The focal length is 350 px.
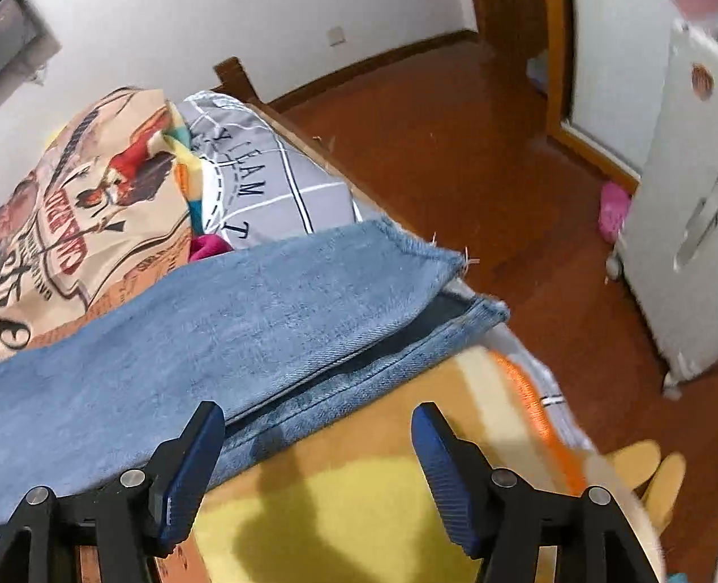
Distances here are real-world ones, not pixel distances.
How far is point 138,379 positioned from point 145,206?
27.4 cm

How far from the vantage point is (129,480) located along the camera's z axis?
0.197 feet

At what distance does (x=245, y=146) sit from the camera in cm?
36.6

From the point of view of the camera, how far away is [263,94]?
4.552 ft

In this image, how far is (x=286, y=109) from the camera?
146.4 centimetres

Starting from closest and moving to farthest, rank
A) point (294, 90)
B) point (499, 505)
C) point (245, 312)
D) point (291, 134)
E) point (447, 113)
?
point (499, 505) → point (245, 312) → point (291, 134) → point (447, 113) → point (294, 90)

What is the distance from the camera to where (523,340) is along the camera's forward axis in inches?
27.27

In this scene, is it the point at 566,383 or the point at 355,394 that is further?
the point at 566,383

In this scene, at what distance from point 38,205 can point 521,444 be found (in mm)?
828

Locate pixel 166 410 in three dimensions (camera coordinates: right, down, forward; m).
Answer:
(-0.094, 0.058, 0.146)

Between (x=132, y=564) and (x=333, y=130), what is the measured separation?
1.402 m

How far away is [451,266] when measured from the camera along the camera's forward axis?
0.162 meters

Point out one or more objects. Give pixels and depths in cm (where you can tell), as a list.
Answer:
- grey pillow [257,186]: 33.0 cm
- white cabinet [711,242]
- yellow blanket [355,543]: 10.2 cm
- pants [191,345]: 16.6 cm
- frayed leg hems [444,281]: 15.9 cm
- wooden floor [467,147]: 105.9 cm

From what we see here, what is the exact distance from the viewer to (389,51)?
152.4cm

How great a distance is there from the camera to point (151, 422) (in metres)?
0.143

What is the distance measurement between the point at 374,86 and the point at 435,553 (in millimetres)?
1683

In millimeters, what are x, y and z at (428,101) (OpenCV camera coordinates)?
(300, -778, 1267)

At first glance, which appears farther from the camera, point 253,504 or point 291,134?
point 291,134
